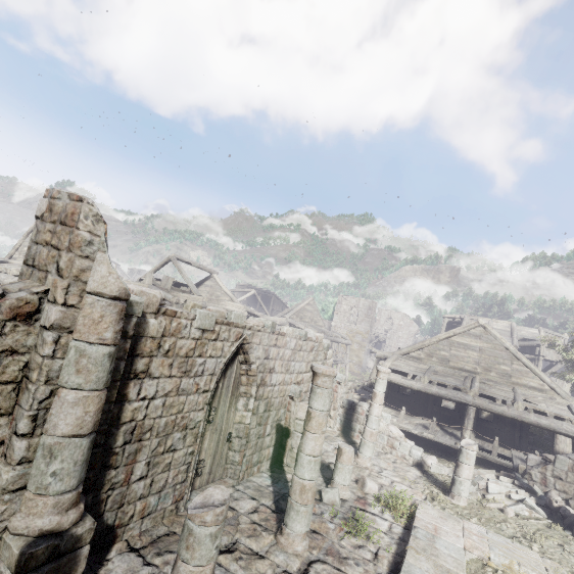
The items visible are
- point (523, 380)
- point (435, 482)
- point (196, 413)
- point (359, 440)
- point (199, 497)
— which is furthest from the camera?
point (523, 380)

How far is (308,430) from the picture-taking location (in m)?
7.43

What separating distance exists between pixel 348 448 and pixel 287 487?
7.27ft

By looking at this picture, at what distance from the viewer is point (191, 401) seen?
7.40 metres

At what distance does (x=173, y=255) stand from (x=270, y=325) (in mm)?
19979

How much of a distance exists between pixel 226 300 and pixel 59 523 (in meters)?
22.5

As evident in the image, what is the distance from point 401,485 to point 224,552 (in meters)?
8.17

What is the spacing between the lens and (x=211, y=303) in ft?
81.9

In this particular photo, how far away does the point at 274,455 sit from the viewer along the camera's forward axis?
11371 mm

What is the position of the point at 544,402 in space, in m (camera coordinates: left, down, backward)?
(-12.60, 5.71, -16.04)

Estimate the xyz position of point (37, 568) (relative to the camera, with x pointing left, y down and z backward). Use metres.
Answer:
(3.26, 3.69, -4.23)

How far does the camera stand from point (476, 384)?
16.7 metres

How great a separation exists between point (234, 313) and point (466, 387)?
13.9 metres

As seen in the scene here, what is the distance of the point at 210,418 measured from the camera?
28.0 ft

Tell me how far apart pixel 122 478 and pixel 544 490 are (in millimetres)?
15072

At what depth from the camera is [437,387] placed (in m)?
17.0

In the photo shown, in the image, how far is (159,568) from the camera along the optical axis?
5894 millimetres

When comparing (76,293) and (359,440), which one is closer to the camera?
(76,293)

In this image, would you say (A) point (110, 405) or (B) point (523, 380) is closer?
(A) point (110, 405)

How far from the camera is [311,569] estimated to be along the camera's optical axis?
21.8 feet

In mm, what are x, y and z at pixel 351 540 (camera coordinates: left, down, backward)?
(-1581, 6225, -7969)

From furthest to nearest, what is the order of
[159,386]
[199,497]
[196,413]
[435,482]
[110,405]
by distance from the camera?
[435,482]
[196,413]
[159,386]
[110,405]
[199,497]
